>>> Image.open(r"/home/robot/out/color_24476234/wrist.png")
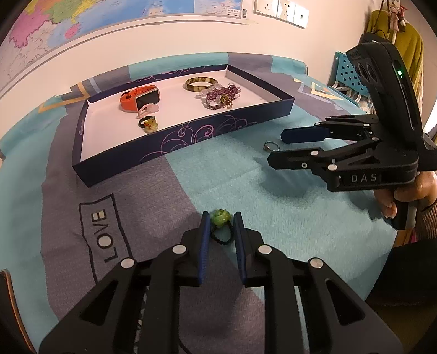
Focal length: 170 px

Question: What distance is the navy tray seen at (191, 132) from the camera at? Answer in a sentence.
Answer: Looking through the camera, the navy tray seen at (191, 132) is about 169 mm away.

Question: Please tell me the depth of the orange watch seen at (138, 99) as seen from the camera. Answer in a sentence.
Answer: Looking through the camera, the orange watch seen at (138, 99) is about 206 mm away.

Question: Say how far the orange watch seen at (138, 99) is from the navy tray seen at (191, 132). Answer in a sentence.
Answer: Measured point to point, the orange watch seen at (138, 99) and the navy tray seen at (191, 132) are 114 mm apart.

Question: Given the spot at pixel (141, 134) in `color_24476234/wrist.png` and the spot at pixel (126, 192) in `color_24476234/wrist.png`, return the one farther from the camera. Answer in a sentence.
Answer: Between the spot at pixel (126, 192) in `color_24476234/wrist.png` and the spot at pixel (141, 134) in `color_24476234/wrist.png`, the one that lies farther from the camera is the spot at pixel (141, 134) in `color_24476234/wrist.png`.

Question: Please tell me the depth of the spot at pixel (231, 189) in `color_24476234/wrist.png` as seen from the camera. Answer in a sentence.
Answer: The z-distance from the camera to the spot at pixel (231, 189) in `color_24476234/wrist.png` is 150 mm.

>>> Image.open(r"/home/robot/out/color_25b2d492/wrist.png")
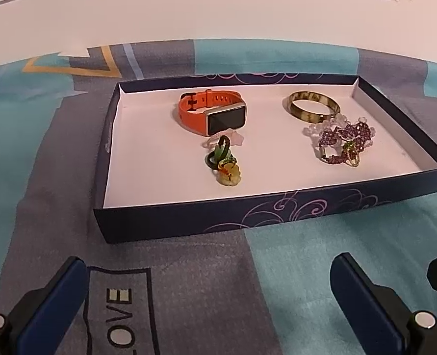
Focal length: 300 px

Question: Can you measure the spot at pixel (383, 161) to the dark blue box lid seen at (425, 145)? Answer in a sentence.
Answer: The dark blue box lid seen at (425, 145) lies at a distance from the spot at pixel (383, 161) of about 52 mm.

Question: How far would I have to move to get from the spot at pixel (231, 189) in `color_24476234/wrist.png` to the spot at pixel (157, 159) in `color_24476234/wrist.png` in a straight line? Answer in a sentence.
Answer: Taking depth into account, the spot at pixel (231, 189) in `color_24476234/wrist.png` and the spot at pixel (157, 159) in `color_24476234/wrist.png` are 82 mm apart.

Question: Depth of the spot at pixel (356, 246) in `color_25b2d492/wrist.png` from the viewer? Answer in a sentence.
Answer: The estimated depth of the spot at pixel (356, 246) in `color_25b2d492/wrist.png` from the camera is 189 mm.

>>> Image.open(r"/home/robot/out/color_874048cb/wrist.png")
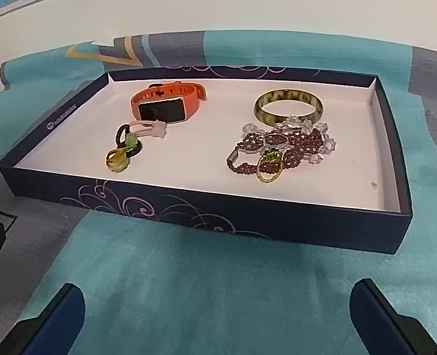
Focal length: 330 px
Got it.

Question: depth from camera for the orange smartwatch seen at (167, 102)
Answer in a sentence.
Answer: From the viewpoint of this photo, the orange smartwatch seen at (167, 102) is 283 mm away.

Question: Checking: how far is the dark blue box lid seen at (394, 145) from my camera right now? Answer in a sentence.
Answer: From where the picture was taken, the dark blue box lid seen at (394, 145) is about 199 mm away.

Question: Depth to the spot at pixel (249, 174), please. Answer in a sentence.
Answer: Along the camera's viewing axis, the spot at pixel (249, 174) is 227 mm out.

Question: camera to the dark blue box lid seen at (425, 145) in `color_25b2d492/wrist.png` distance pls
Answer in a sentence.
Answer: The z-distance from the camera to the dark blue box lid seen at (425, 145) in `color_25b2d492/wrist.png` is 250 mm.

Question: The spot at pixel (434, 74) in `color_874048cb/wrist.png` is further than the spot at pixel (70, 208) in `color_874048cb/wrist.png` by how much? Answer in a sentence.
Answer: The difference in camera distance, the spot at pixel (434, 74) in `color_874048cb/wrist.png` minus the spot at pixel (70, 208) in `color_874048cb/wrist.png`, is 84 mm.

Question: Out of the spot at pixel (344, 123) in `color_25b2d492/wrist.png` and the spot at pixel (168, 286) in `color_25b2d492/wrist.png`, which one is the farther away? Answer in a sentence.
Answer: From the camera's viewpoint, the farther of the spot at pixel (344, 123) in `color_25b2d492/wrist.png` and the spot at pixel (168, 286) in `color_25b2d492/wrist.png` is the spot at pixel (344, 123) in `color_25b2d492/wrist.png`.

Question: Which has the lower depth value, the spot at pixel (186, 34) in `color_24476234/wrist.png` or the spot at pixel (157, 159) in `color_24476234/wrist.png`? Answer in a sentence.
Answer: Between the spot at pixel (186, 34) in `color_24476234/wrist.png` and the spot at pixel (157, 159) in `color_24476234/wrist.png`, the lens is nearest to the spot at pixel (157, 159) in `color_24476234/wrist.png`.

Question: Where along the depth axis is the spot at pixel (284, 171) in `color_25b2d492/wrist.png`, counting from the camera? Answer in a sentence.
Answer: In camera coordinates, the spot at pixel (284, 171) in `color_25b2d492/wrist.png` has a depth of 242 mm.

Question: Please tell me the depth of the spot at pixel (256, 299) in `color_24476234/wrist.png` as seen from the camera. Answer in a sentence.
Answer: The spot at pixel (256, 299) in `color_24476234/wrist.png` lies at roughly 92 mm from the camera.

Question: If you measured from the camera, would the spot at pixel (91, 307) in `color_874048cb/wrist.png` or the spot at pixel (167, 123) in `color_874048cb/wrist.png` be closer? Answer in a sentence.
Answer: Depth-wise, of the spot at pixel (91, 307) in `color_874048cb/wrist.png` and the spot at pixel (167, 123) in `color_874048cb/wrist.png`, the nearer is the spot at pixel (91, 307) in `color_874048cb/wrist.png`.

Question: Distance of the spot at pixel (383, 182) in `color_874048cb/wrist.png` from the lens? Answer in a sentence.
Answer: From where the picture was taken, the spot at pixel (383, 182) in `color_874048cb/wrist.png` is about 206 mm away.

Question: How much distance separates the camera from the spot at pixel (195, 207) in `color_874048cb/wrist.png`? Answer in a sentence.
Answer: From where the picture was taken, the spot at pixel (195, 207) in `color_874048cb/wrist.png` is about 182 mm away.

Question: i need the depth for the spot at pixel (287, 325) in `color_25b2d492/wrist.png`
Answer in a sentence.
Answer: Looking through the camera, the spot at pixel (287, 325) in `color_25b2d492/wrist.png` is about 148 mm away.

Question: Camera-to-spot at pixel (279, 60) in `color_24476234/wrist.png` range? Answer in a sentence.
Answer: The z-distance from the camera to the spot at pixel (279, 60) in `color_24476234/wrist.png` is 444 mm.

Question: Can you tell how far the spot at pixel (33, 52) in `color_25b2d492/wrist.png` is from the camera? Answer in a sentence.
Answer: By my estimate, the spot at pixel (33, 52) in `color_25b2d492/wrist.png` is 342 mm from the camera.

